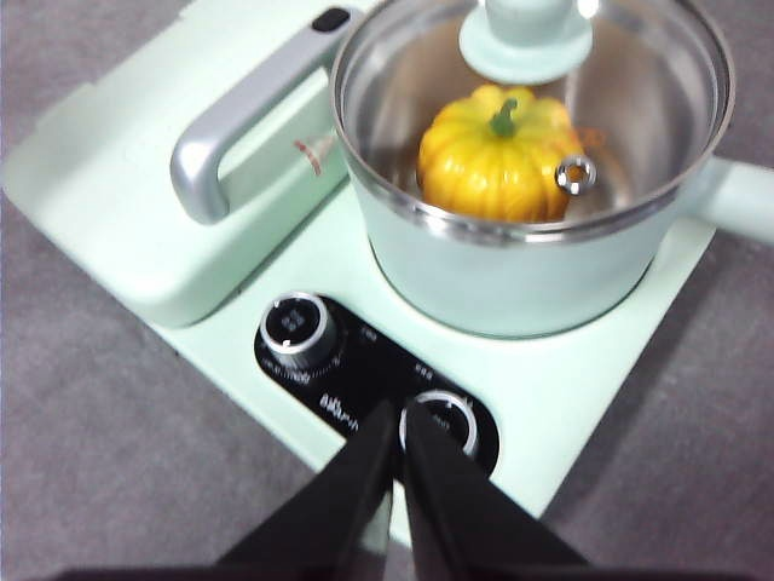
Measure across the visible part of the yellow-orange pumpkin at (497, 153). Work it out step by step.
True span ~ 6.6 cm
Edges: (429, 127), (554, 175)
Span in pixels = sqrt((554 - 429)**2 + (175 - 127)**2) = 134 px
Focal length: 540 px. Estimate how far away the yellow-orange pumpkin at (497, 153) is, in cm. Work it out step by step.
Depth = focal length * true span / span in pixels = 540 * 6.6 / 134 = 26.6 cm
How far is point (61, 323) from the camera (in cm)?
36.8
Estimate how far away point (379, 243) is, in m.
0.263
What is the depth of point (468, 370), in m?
0.260
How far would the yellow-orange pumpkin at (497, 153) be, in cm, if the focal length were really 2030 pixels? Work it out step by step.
Depth = focal length * true span / span in pixels = 2030 * 6.6 / 134 = 100.0 cm
